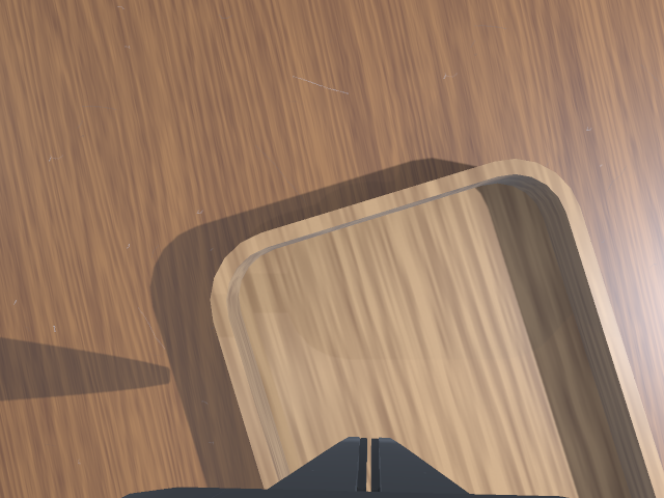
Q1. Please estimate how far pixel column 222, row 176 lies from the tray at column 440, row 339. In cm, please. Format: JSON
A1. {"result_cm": 11.0}

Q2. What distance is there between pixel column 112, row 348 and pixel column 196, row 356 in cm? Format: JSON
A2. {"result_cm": 3.4}

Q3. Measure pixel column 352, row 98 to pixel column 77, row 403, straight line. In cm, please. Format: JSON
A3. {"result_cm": 16.5}

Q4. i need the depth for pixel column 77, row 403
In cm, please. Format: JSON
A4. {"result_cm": 22.8}

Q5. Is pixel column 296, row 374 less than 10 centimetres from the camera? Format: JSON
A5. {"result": false}

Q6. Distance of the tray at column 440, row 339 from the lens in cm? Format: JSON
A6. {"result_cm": 22.1}

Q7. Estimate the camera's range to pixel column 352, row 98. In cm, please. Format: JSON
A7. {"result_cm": 22.8}

